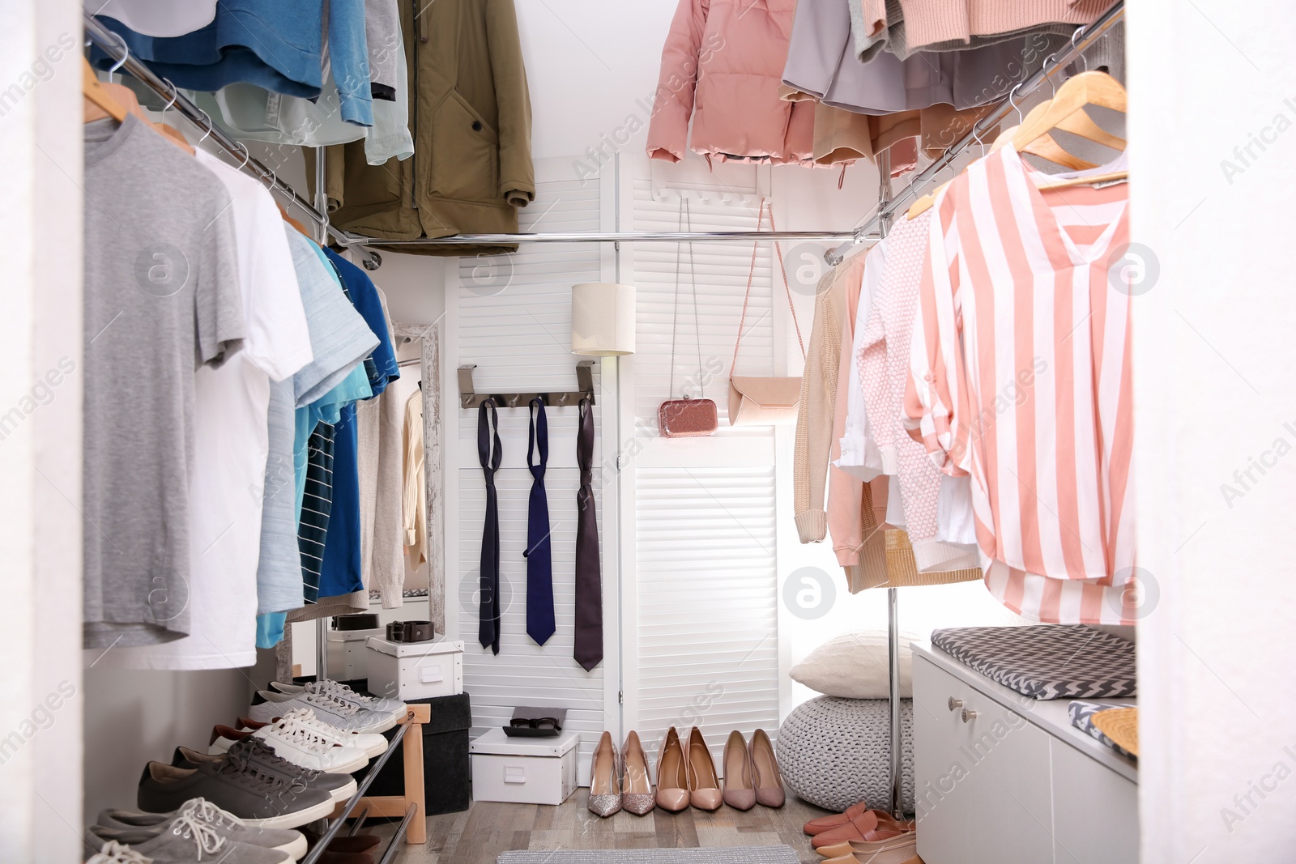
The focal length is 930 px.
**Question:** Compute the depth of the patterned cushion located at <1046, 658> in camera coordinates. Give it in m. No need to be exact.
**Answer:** Maybe 1.5 metres.

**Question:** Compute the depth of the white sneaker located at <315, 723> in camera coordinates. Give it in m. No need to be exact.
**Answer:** Maybe 1.7 metres.

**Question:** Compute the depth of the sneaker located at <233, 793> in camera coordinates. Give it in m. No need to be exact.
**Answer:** Maybe 1.5 metres.

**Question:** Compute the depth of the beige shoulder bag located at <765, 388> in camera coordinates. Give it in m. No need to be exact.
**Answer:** Maybe 2.3 metres.

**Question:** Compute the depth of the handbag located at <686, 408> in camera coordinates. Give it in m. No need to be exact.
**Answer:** Maybe 2.4 metres.

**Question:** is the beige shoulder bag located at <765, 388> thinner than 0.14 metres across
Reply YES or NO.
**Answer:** NO

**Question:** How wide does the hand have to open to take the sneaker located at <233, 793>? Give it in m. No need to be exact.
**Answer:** About 0.1 metres across.

